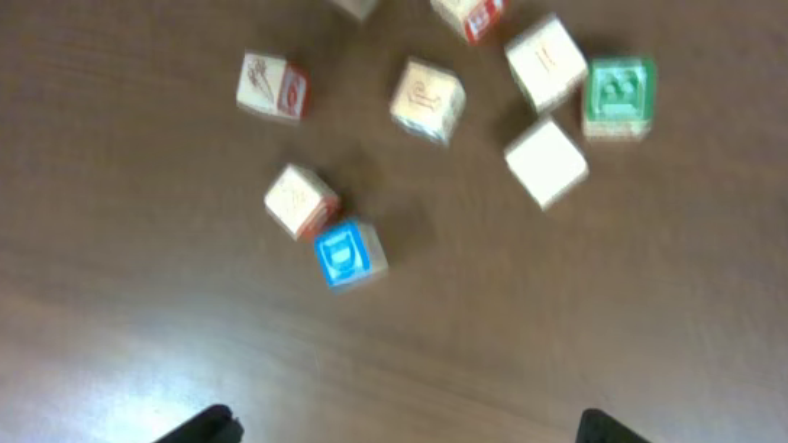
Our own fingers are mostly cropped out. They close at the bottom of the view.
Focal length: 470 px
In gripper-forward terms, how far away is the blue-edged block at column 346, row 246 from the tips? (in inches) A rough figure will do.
7 in.

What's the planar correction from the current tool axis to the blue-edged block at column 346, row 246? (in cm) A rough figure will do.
Left 3 cm / down 4 cm.

